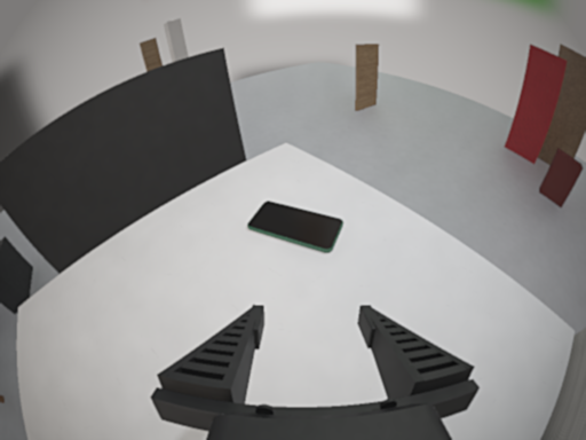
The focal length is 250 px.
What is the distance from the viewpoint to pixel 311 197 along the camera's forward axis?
433mm

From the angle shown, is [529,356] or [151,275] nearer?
[529,356]

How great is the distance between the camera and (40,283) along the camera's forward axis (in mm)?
1129

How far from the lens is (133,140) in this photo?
22.30 inches

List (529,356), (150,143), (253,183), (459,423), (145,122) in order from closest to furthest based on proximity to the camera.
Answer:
(459,423) < (529,356) < (253,183) < (145,122) < (150,143)

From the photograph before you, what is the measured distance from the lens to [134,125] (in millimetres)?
547

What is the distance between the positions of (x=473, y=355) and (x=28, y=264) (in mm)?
2646

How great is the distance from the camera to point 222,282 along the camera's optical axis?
0.323 m

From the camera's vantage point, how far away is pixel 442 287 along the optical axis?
11.11 inches

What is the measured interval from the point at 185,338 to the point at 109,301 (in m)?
0.164

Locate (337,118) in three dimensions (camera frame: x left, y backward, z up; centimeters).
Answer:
(-46.1, -239.8, 106.0)

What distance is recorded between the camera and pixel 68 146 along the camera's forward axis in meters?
0.435

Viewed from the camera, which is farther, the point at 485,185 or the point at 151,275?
the point at 485,185

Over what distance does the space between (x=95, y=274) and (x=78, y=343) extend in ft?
0.446

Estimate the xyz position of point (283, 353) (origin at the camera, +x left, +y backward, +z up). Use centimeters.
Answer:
(1.1, -24.8, -15.0)

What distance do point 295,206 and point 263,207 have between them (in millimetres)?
55

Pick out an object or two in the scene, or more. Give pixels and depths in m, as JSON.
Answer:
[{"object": "phone", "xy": [297, 226], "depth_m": 0.375}]

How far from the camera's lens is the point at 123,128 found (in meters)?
0.529
